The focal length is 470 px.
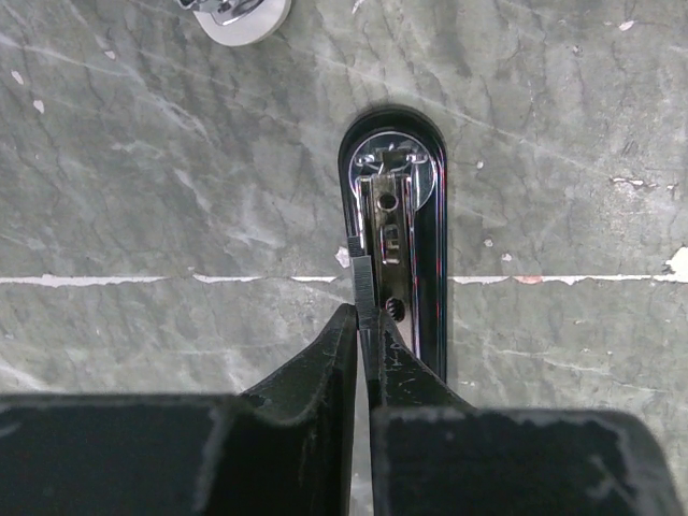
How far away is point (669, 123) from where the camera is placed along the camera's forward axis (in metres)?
0.139

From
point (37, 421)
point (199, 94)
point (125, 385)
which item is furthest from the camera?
point (125, 385)

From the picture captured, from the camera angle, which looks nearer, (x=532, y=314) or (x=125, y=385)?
(x=532, y=314)

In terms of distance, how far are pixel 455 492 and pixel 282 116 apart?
14.9 cm

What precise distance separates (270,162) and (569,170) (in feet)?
0.340

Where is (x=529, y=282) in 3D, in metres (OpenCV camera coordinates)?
(0.070, 0.009, 0.169)

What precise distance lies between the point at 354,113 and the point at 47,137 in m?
0.115

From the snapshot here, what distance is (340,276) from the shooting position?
182 mm

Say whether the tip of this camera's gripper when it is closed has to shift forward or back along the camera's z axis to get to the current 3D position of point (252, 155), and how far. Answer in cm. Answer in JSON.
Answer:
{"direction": "forward", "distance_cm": 1.9}

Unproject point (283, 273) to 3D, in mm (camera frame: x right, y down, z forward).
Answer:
(-23, 6, 186)

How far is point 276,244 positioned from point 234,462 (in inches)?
5.87

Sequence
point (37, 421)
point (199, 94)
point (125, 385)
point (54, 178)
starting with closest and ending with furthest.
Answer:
1. point (37, 421)
2. point (199, 94)
3. point (54, 178)
4. point (125, 385)

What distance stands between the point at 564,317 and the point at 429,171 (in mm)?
80

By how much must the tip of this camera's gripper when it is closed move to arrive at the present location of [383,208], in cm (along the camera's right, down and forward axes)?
(0.5, -3.5, 0.1)

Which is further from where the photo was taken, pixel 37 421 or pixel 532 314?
pixel 532 314

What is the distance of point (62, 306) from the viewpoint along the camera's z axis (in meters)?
0.212

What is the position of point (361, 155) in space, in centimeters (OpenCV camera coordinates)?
(0.6, -3.3, 15.0)

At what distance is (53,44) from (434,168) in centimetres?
13.6

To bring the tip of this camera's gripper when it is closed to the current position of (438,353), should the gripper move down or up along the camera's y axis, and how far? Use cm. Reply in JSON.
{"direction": "down", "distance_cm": 1.9}

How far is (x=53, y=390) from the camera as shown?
23.4cm

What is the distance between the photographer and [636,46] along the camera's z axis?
0.132m

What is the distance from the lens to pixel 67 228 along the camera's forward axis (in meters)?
0.195

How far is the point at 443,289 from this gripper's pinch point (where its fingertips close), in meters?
0.036

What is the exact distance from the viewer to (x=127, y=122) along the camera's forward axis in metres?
0.172

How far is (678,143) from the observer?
0.141 meters

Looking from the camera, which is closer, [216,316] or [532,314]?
[532,314]

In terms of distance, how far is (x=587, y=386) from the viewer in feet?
0.597
